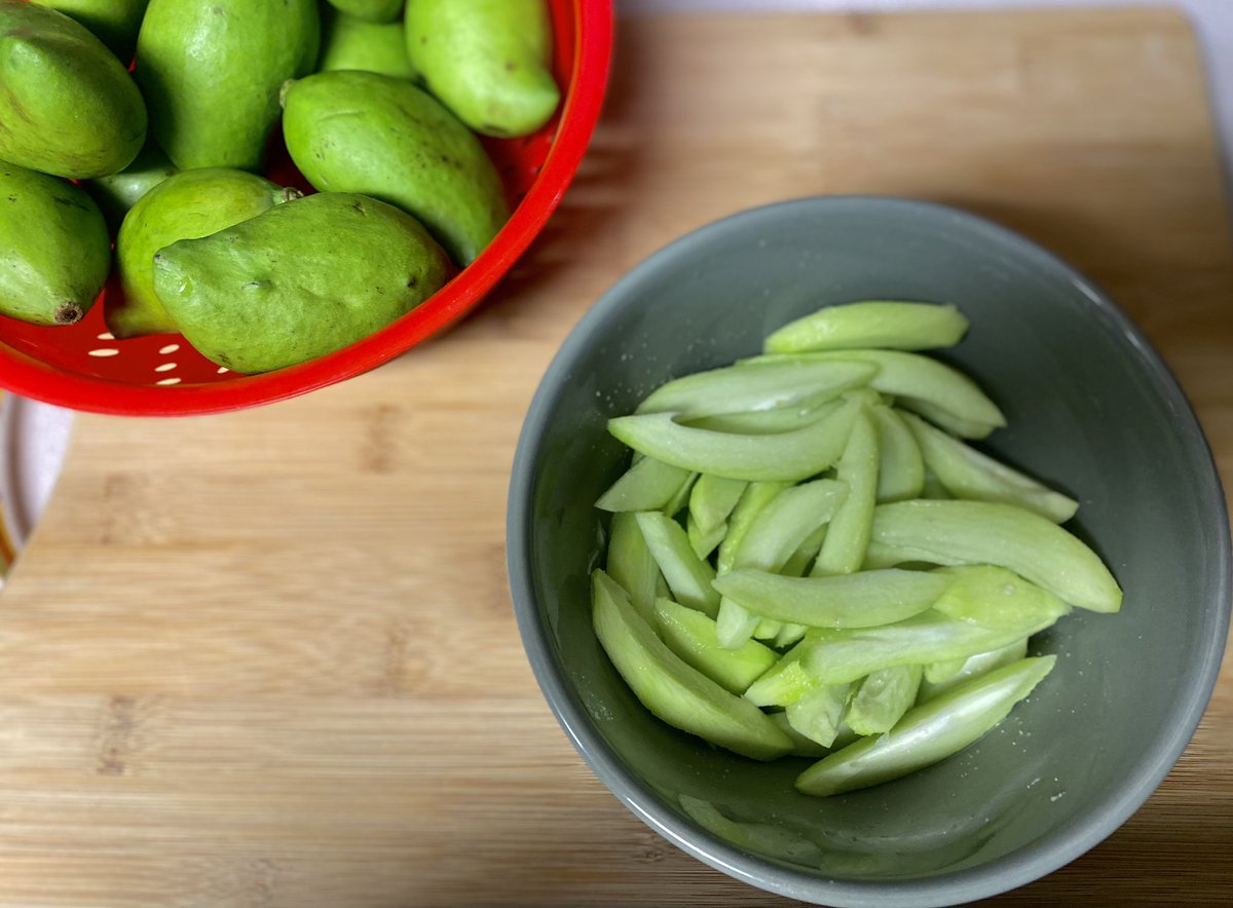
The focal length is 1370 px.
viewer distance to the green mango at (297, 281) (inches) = 16.6
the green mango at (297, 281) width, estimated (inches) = 1.9
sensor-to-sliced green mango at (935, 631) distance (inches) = 16.4
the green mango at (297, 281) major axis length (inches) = 3.4
